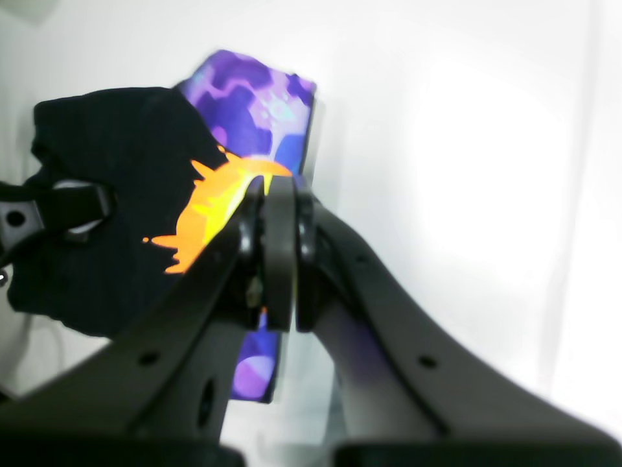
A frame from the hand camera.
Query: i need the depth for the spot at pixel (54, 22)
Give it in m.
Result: The camera is 0.362 m from the spot at pixel (54, 22).
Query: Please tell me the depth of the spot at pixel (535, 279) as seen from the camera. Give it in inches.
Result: The spot at pixel (535, 279) sits about 6.6 in away.
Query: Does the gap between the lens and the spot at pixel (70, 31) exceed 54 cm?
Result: No
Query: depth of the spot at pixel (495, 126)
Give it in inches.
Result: It's roughly 7.1 in from the lens.
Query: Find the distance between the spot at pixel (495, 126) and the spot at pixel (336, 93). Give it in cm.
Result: Around 8.9 cm.
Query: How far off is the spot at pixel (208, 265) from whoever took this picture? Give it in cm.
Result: Roughly 8.2 cm from the viewpoint.
